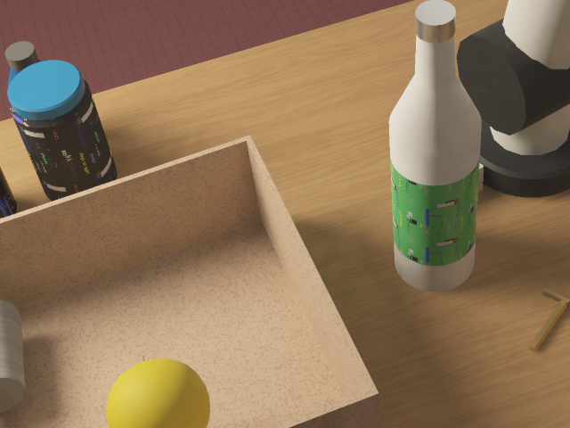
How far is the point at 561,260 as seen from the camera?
3.234 feet

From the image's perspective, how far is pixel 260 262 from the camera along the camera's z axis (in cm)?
101.9

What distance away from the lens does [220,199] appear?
1008mm

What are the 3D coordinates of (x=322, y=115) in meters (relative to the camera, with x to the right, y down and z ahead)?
(0.042, -0.108, 1.147)

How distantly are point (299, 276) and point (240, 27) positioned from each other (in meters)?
1.391

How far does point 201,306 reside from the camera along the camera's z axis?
39.06 inches

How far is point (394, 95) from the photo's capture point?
1155mm

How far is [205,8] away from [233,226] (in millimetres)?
1339

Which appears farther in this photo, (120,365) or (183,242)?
(183,242)

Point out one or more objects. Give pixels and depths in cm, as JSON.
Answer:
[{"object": "bottle", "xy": [435, 161], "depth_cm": 84.3}, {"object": "jar", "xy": [61, 128], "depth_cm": 100.6}]

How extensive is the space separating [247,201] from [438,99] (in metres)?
0.273

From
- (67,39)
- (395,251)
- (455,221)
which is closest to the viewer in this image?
(455,221)

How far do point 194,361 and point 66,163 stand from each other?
0.246 meters

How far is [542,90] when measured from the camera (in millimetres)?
936

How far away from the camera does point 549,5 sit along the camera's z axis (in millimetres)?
870

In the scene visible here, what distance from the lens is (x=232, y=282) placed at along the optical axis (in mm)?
1007

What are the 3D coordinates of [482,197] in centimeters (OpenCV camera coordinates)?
(19.8, -1.7, 104.7)

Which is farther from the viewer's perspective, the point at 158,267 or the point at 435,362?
the point at 158,267
